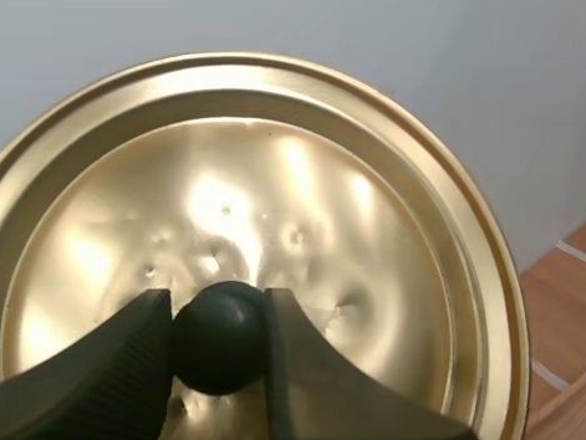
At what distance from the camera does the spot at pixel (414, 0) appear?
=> I'd say 41.2 cm.
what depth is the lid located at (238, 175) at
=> 15.1 cm or so.
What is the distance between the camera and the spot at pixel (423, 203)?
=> Close to 14.7 cm.
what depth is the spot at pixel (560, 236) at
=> I'd estimate 66.8 cm.
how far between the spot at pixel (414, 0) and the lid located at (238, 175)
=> I'd say 33.8 cm.
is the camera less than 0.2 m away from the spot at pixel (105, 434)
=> yes
